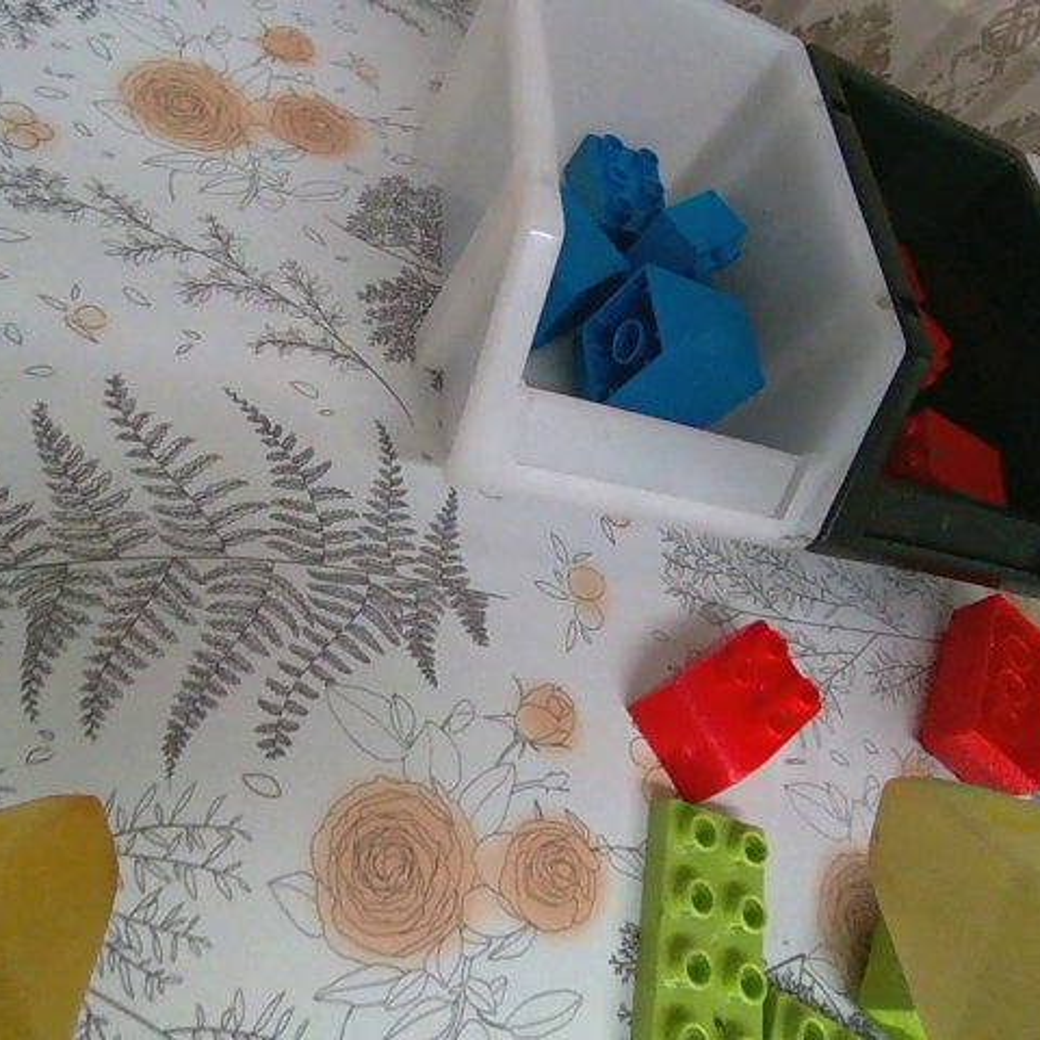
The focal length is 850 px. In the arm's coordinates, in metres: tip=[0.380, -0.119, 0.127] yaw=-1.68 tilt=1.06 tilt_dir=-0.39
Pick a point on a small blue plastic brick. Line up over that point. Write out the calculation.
Small blue plastic brick: at (692, 239)
Going straight down, the gripper lands at: (268, 923)
Error right in the picture ≈ 0.098 m
Error up in the picture ≈ 0.195 m
Picture right, in the arm's axes = (cos(yaw), sin(yaw)) = (cos(-1.68), sin(-1.68)) = (-0.109, -0.994)
Picture up, in the arm's axes = (-sin(yaw), cos(yaw)) = (0.994, -0.109)
Move = error right × picture right + error up × picture up = 0.098 × (-0.109, -0.994) + 0.195 × (0.994, -0.109) = (0.183, -0.119) m
New position = tip + move = (0.380, -0.119) + (0.183, -0.119) = (0.563, -0.238) m
Distance to move = √(0.183² + (-0.119)²) = 0.218 m
Lined up already (within 0.02 m)? 0.218 ≥ 0.02, so no
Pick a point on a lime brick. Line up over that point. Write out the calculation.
Lime brick: at (700, 980)
Going straight down, the gripper lands at: (268, 923)
Error right in the picture ≈ 0.104 m
Error up in the picture ≈ -0.011 m
Picture right, in the arm's axes = (cos(yaw), sin(yaw)) = (cos(-1.68), sin(-1.68)) = (-0.109, -0.994)
Picture up, in the arm's axes = (-sin(yaw), cos(yaw)) = (0.994, -0.109)
Move = error right × picture right + error up × picture up = 0.104 × (-0.109, -0.994) + (-0.011) × (0.994, -0.109) = (-0.022, -0.102) m
New position = tip + move = (0.380, -0.119) + (-0.022, -0.102) = (0.358, -0.221) m
Distance to move = √((-0.022)² + (-0.102)²) = 0.104 m
Lined up already (within 0.02 m)? 0.104 ≥ 0.02, so no
